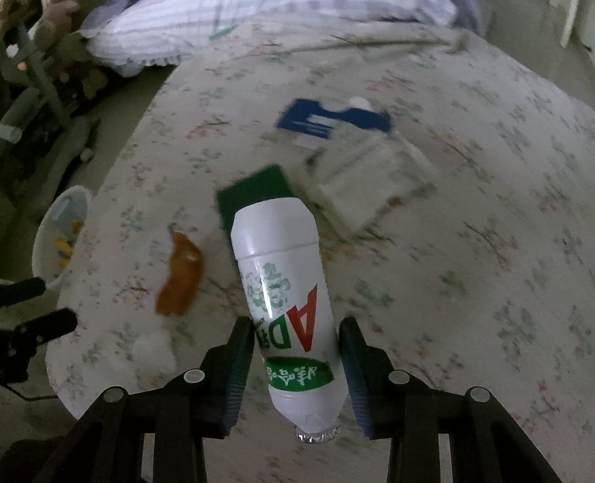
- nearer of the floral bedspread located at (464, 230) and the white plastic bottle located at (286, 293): the white plastic bottle
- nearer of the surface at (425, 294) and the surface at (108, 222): the surface at (425, 294)
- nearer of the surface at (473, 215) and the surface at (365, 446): the surface at (365, 446)
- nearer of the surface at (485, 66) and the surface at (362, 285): the surface at (362, 285)
